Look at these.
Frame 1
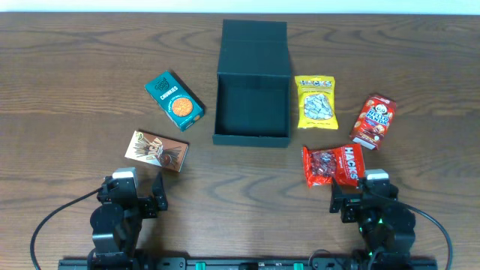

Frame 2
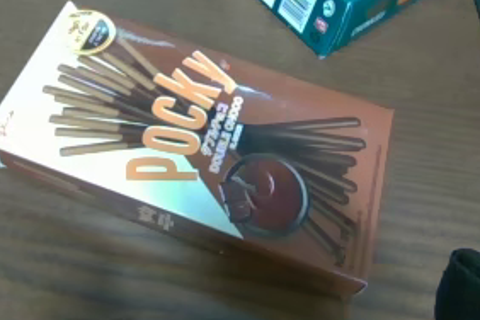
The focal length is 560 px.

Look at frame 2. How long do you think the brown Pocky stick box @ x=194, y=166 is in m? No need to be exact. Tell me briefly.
I make the brown Pocky stick box @ x=194, y=166 about 0.15 m.
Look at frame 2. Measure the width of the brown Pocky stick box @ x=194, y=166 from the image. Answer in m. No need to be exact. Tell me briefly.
Approximately 0.07 m.
